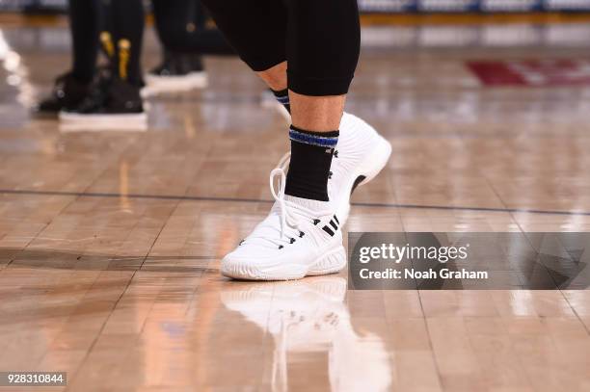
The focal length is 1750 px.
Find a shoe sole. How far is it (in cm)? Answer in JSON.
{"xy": [288, 270], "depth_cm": 316.0}
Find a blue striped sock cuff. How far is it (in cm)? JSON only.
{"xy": [314, 137], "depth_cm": 318.0}
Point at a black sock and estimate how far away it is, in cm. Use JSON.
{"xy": [309, 163], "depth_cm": 319.9}
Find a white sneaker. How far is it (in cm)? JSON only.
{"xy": [289, 241], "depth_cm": 320.0}
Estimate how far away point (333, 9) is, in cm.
311.4
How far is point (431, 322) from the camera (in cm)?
287.6
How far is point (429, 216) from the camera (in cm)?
365.5
